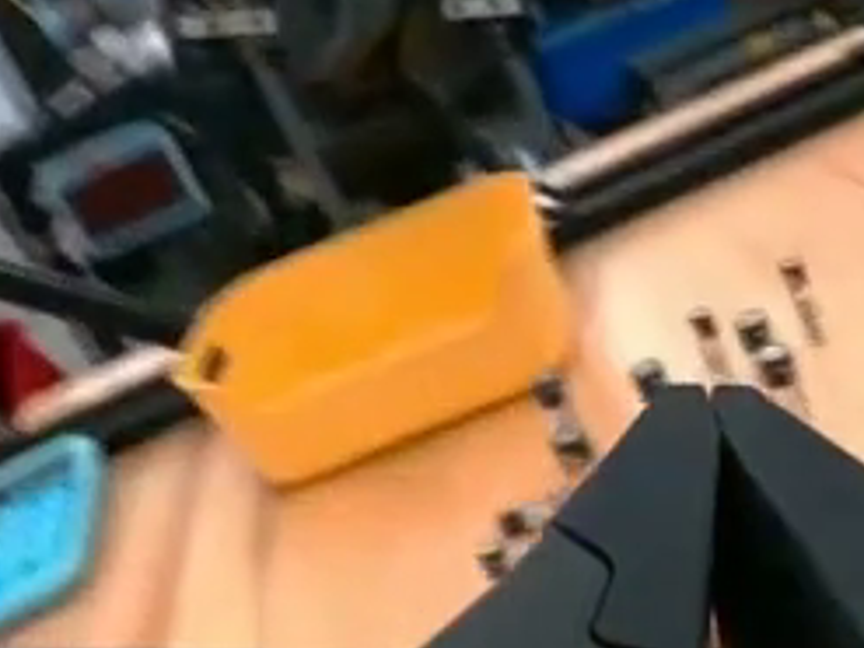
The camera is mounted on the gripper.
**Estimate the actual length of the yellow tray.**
approx. 188 millimeters

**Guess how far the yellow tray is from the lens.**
approx. 550 millimeters

